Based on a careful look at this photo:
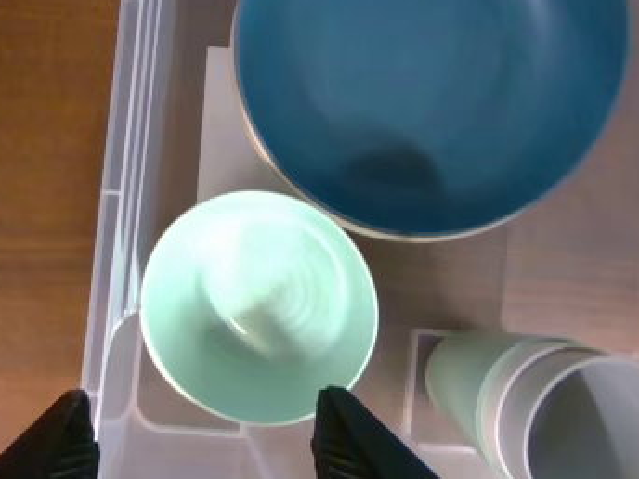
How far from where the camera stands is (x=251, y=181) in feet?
1.26

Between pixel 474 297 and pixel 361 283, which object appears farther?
pixel 474 297

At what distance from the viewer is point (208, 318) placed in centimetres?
35.1

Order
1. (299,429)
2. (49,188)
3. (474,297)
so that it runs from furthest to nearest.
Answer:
(474,297)
(299,429)
(49,188)

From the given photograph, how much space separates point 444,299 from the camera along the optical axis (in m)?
0.41

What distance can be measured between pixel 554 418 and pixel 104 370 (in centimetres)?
25.3

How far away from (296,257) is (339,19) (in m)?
0.14

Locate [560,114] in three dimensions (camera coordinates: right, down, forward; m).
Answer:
(0.127, -0.068, 0.348)

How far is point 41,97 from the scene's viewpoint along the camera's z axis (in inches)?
13.79

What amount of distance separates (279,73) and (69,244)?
0.17 m

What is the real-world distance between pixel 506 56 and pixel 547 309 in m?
0.17

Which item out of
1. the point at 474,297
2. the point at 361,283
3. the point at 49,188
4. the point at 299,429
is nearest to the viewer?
the point at 361,283

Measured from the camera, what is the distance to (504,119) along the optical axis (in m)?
0.36

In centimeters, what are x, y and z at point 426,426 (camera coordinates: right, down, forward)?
(6.6, 12.0, 41.1)

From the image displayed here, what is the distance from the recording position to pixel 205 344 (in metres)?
0.34

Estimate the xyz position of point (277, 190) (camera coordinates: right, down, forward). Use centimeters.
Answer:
(-2.8, -3.1, 38.7)

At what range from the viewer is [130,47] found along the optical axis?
0.36 m

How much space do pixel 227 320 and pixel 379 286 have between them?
0.10m

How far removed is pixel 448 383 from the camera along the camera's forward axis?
365 millimetres

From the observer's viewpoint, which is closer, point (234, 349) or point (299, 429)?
point (234, 349)

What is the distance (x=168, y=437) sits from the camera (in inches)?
14.62

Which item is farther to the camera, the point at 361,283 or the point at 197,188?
the point at 197,188

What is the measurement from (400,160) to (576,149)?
0.307 ft
